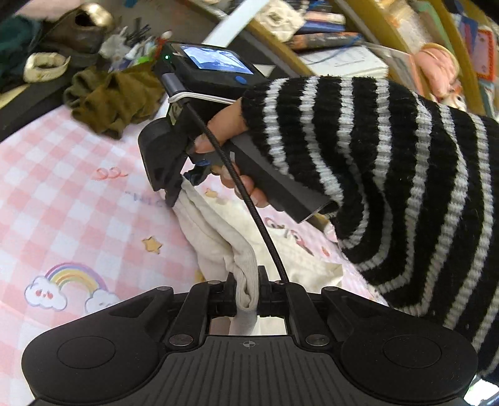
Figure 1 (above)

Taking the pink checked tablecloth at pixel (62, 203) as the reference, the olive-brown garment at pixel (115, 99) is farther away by 10.5 cm.
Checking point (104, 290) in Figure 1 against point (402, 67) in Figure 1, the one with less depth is point (104, 290) in Figure 1.
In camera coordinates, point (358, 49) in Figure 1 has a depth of 46.8 cm.
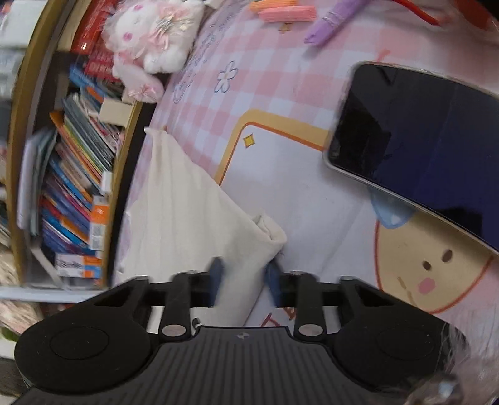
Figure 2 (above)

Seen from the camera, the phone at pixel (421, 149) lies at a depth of 8.8 cm.
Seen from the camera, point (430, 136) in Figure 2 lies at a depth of 8.3 cm.
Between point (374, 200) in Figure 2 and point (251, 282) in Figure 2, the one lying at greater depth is point (251, 282) in Figure 2.
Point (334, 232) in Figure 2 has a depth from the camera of 13.4 cm.
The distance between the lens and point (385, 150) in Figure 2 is 10.4 cm.
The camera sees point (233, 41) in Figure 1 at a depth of 49.2 cm.
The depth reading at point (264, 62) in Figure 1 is 51.8 cm.
